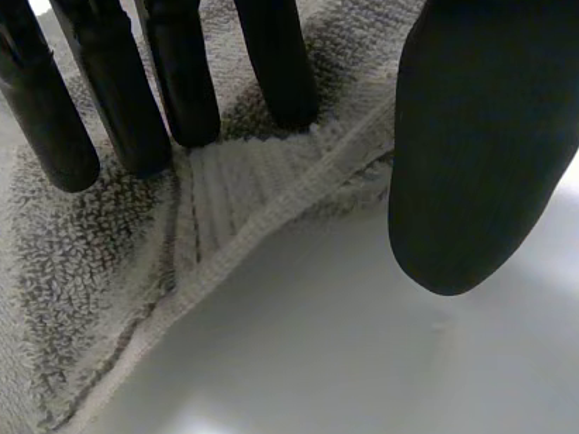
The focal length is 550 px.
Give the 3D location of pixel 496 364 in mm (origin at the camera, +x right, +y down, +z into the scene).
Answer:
(61, 44, 169)

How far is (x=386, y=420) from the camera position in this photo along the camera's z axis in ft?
0.553

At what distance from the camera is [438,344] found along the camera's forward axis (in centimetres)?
17.6

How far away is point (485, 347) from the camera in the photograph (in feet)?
0.564

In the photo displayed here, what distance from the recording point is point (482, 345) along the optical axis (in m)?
0.172

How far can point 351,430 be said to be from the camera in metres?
0.170

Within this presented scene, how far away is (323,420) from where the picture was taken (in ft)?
0.571

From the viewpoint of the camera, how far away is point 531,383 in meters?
0.163

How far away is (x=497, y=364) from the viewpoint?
168 mm

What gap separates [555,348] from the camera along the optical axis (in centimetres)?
16.6

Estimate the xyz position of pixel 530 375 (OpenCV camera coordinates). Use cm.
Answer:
(6.9, 4.6, 16.4)
